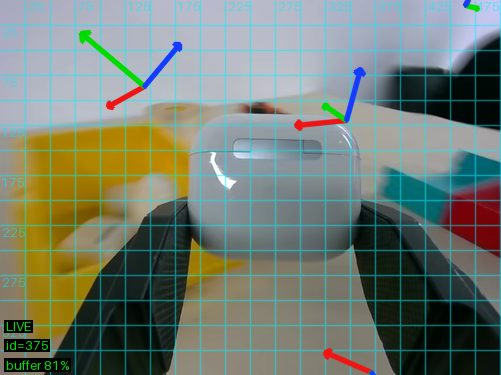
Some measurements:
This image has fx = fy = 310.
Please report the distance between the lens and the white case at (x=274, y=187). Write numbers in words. Nine centimetres
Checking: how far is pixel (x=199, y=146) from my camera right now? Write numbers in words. Nine centimetres
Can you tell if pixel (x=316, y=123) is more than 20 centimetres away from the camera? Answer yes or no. No
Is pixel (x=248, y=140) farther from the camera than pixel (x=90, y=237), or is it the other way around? Pixel (x=90, y=237)
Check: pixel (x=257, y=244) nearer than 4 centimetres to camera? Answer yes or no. No
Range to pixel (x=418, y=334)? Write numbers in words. Six centimetres
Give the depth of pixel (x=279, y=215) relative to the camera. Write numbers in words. Nine centimetres
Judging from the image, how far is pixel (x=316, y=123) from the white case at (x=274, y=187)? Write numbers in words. Two centimetres
